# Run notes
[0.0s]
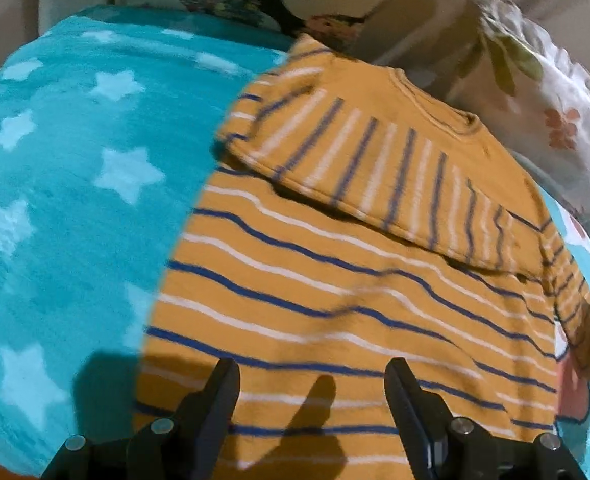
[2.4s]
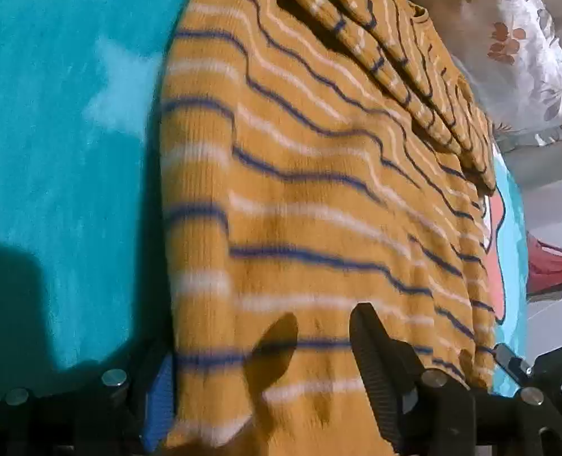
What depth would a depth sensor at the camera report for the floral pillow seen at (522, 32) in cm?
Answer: 37.0 centimeters
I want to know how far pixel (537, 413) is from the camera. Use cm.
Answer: 5.8 centimeters
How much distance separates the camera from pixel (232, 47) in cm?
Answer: 13.0 centimeters
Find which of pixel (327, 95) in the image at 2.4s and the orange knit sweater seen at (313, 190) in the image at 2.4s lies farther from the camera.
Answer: Pixel (327, 95) in the image at 2.4s
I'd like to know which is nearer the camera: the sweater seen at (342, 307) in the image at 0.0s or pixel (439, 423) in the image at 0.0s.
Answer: Pixel (439, 423) in the image at 0.0s
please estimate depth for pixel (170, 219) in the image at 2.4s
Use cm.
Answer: 10.5 centimeters
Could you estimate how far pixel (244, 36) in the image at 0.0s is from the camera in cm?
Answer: 33.6 centimeters
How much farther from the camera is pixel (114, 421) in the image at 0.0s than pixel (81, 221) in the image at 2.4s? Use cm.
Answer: 3.5 centimeters
